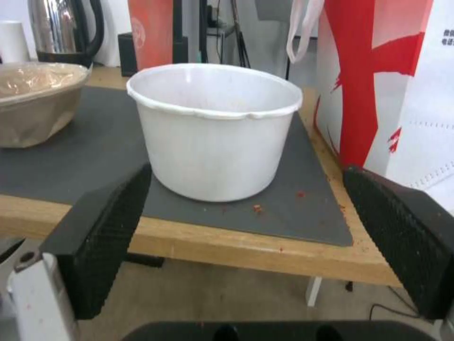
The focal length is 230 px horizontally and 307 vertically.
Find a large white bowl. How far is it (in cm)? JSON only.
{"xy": [215, 120], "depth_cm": 21.4}
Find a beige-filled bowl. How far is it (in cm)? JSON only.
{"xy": [40, 93], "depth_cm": 30.9}
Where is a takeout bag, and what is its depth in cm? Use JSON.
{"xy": [383, 115], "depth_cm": 24.9}
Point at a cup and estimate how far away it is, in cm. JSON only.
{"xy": [13, 43], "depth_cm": 68.6}
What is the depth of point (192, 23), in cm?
129.5
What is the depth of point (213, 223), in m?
0.24
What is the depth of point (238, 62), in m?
2.97
